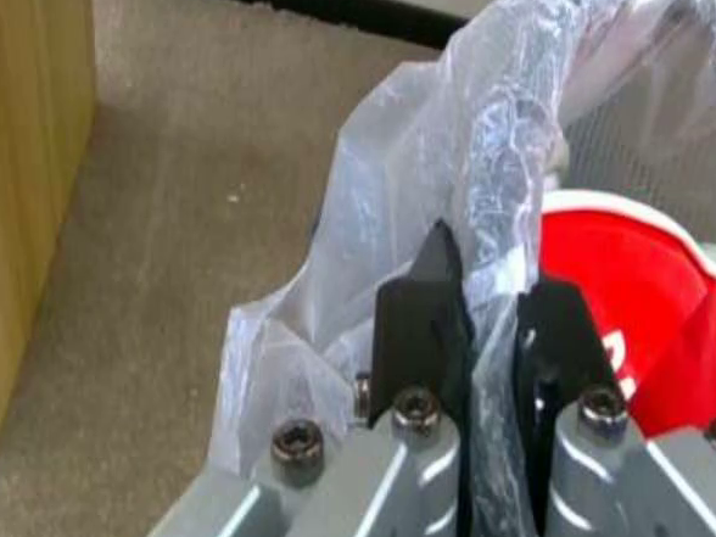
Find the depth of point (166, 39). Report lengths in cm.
83.7cm

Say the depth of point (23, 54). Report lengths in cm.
47.5cm

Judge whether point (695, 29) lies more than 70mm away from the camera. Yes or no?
Yes

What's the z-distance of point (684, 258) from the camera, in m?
0.164m

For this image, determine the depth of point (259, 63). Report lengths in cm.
86.0cm

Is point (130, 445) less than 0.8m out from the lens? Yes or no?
Yes

